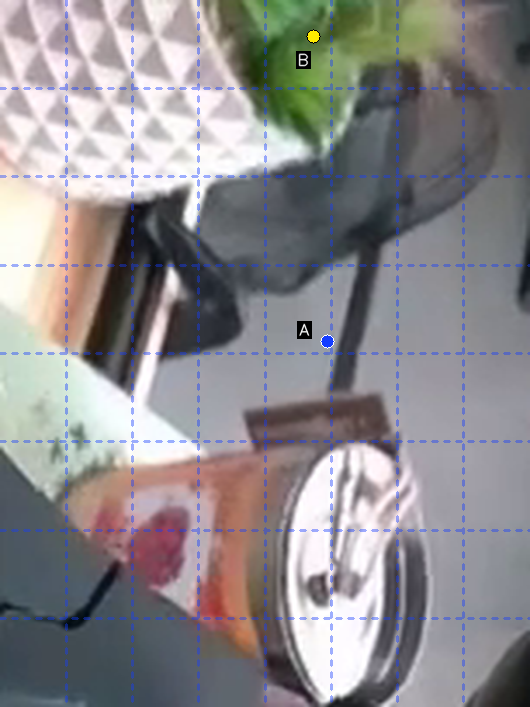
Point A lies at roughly 2460 mm from the camera.
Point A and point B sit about 1967 mm from each other.
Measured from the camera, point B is 499 mm away.
